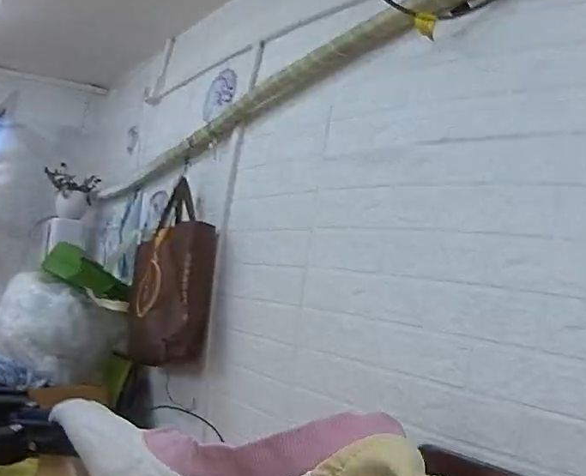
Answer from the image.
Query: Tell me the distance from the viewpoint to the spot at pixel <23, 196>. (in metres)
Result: 2.260 metres
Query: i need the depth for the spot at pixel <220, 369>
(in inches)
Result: 48.1 inches
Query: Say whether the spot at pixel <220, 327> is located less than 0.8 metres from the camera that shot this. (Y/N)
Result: N
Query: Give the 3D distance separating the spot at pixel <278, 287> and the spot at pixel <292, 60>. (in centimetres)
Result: 53.4 centimetres
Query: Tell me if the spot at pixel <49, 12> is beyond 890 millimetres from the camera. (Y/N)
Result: Y
